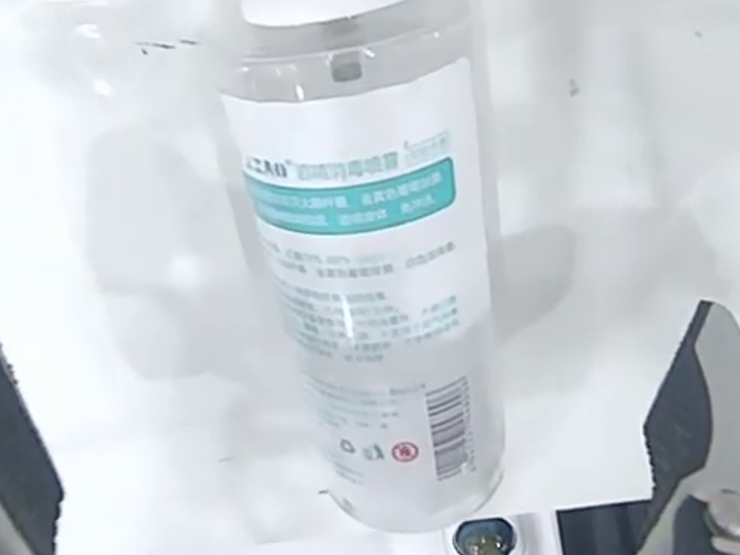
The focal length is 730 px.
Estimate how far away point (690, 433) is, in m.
0.106
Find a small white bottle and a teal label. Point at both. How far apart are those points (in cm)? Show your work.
Small white bottle: at (350, 89), depth ≈ 9.9 cm
Teal label: at (364, 207), depth ≈ 10.5 cm
Offset in the image plane ≈ 1.6 cm
Depth offset = 10.5 - 9.9 = 0.6 cm
Straight-line distance = √(offset in the image plane² + depth offset²) = √(1.6² + 0.6²) = 1.7 cm
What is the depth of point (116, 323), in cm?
16.5
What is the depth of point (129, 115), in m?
0.139
